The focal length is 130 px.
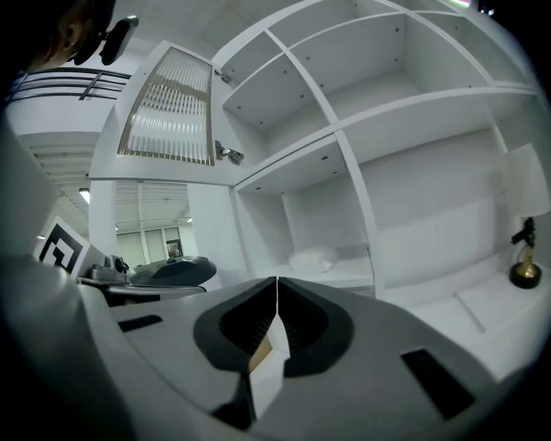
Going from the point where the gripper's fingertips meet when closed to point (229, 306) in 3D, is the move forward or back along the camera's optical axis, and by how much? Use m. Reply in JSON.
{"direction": "back", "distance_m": 0.045}

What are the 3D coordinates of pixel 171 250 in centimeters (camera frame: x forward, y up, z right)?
(371.7, -108.3, -363.1)

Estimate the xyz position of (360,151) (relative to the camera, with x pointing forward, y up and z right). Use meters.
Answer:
(0.266, 0.166, 0.204)

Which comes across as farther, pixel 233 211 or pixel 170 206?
pixel 170 206

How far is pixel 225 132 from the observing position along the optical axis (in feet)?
1.146

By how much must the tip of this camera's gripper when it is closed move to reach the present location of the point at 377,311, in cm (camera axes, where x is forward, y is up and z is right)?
(-5.7, 0.5, 5.9)

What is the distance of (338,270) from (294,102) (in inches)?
23.46

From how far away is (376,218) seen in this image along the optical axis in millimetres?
352

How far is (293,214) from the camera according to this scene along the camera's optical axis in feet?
1.675

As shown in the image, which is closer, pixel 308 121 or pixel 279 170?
pixel 279 170

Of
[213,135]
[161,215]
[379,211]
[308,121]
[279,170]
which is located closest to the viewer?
[279,170]

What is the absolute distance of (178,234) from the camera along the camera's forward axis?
4.073 meters

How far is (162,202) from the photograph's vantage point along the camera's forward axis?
10.697 feet

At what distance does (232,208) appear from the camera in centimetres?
33.7

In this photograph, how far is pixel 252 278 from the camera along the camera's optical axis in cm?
32.2

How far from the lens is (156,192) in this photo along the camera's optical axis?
9.107 ft

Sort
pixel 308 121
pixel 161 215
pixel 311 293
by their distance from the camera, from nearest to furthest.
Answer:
pixel 311 293, pixel 308 121, pixel 161 215

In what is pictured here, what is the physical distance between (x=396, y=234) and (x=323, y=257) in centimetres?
27.7

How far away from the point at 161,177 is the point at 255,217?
24.4 centimetres

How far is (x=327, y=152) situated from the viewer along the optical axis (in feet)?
0.734

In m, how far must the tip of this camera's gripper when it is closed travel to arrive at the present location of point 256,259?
0.238

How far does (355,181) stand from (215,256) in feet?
3.868

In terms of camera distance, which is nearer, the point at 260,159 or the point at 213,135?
the point at 213,135

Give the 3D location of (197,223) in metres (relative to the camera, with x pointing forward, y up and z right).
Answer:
(1.264, -0.049, -0.847)

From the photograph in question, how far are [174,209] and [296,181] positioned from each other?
4835 mm

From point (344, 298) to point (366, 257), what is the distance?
25.5 cm

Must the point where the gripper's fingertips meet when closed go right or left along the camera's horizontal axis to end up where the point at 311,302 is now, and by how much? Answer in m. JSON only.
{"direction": "right", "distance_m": 0.027}
